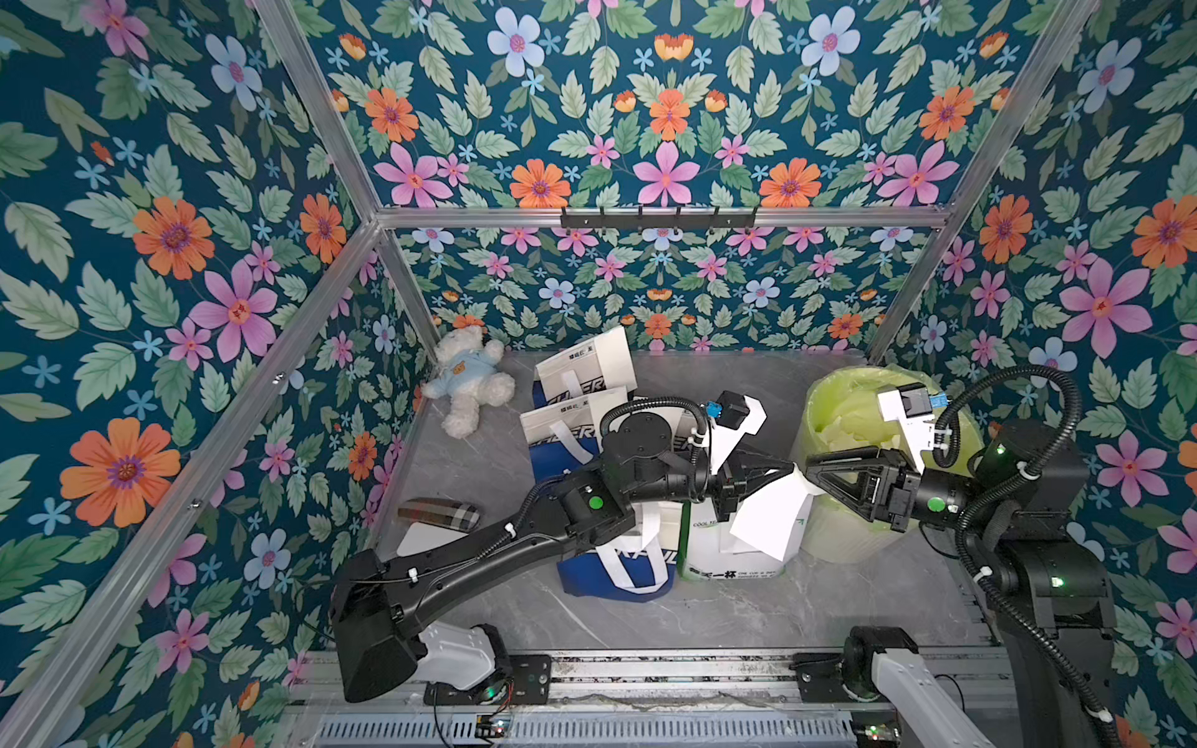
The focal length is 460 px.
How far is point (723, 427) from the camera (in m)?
0.491
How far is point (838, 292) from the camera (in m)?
1.120
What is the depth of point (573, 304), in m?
1.150
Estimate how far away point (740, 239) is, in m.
1.013
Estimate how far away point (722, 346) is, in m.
1.250
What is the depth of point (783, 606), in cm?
83.2
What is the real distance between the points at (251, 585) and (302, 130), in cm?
74.0
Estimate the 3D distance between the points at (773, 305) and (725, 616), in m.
0.737
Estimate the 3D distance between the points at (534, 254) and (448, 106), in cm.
31.8
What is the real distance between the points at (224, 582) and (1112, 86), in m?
1.438
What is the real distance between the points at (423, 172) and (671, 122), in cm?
48.3
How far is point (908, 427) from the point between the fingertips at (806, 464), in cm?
11.0
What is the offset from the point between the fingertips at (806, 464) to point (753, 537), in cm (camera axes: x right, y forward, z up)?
-5.1, 3.6, -9.4
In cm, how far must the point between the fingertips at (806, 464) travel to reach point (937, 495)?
12.7
